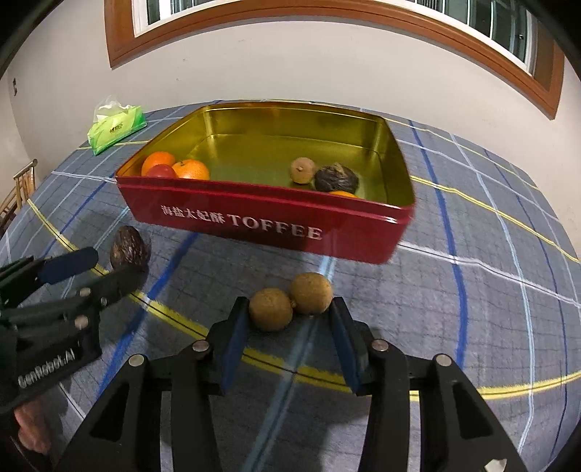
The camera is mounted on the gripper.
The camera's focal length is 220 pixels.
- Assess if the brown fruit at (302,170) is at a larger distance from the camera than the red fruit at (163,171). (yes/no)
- Yes
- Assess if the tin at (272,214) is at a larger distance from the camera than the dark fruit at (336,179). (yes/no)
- No
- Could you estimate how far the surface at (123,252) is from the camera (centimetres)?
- 12.5 cm
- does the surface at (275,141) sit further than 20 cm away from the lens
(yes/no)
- Yes
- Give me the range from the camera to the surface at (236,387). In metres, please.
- 0.100 m
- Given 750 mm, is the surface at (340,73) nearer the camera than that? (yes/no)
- Yes
